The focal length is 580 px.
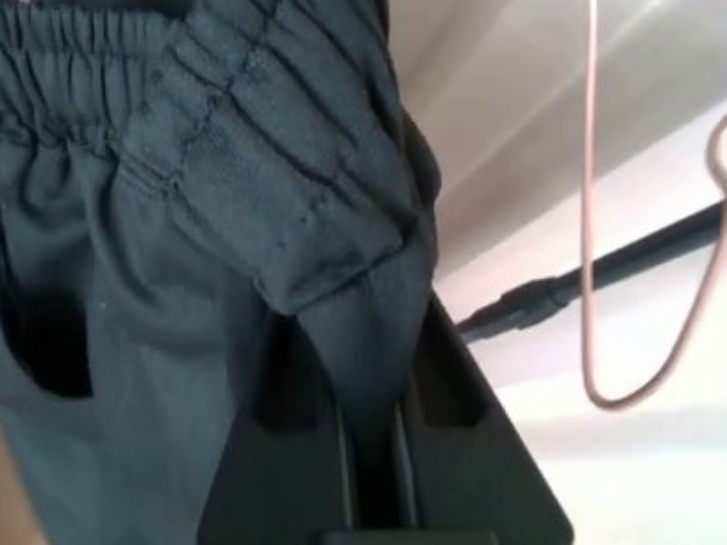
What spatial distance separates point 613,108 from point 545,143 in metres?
0.099

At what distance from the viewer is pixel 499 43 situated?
0.727 meters

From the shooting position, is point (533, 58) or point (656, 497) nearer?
point (533, 58)

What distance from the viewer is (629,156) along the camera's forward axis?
27.22 inches

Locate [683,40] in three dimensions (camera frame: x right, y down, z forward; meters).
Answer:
(0.309, -0.226, 0.591)

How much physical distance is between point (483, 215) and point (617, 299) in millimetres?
219

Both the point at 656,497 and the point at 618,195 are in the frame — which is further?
the point at 656,497

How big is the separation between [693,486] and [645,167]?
0.501m

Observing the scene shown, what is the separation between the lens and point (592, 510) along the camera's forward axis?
3.539 feet

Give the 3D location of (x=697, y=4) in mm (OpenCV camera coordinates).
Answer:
(309, -250, 566)

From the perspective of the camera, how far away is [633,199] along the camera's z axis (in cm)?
71.6

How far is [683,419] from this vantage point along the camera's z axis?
0.840m

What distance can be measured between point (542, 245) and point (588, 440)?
37.2 cm

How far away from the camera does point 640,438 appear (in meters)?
0.914

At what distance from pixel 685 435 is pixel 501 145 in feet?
1.574

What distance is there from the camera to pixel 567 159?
75.0 cm

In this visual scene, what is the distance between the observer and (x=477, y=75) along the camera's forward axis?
2.538 feet

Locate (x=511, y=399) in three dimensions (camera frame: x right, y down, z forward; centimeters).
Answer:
(26.5, 22.9, 107.3)

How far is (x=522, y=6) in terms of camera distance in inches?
26.77

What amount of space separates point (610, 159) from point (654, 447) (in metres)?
0.460
